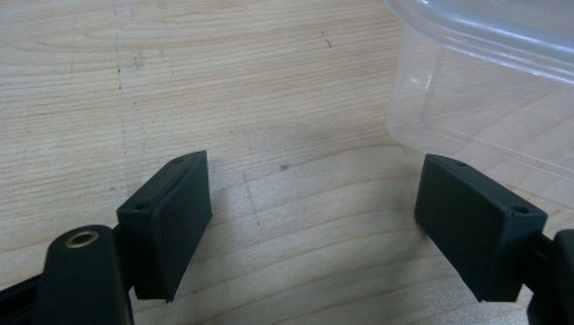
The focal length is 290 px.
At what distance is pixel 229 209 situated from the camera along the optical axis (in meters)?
0.11

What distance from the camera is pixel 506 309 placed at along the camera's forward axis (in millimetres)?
82

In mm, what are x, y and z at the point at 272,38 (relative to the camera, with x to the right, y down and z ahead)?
(-7, -62, 147)

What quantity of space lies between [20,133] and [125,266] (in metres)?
0.10

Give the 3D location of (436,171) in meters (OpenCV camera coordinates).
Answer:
(0.042, 0.002, 0.083)

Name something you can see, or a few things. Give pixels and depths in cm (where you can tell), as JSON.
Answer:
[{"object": "bare tabletop", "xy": [271, 102], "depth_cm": 13.0}, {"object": "clear plastic container", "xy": [489, 75]}]

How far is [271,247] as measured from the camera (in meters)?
0.10

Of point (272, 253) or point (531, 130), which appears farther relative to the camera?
point (531, 130)

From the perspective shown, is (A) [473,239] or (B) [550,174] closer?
(A) [473,239]

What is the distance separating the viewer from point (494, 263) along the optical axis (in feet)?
0.21

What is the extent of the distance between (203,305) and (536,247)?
3.54 inches

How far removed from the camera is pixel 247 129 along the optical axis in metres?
0.12

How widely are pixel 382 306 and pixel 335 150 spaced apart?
58 millimetres

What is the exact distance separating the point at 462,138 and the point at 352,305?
8.1 centimetres

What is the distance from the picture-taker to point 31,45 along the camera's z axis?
0.14 metres

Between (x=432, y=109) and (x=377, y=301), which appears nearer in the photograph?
(x=377, y=301)

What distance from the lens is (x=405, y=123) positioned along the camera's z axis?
0.12 metres

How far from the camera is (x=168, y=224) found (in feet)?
0.22
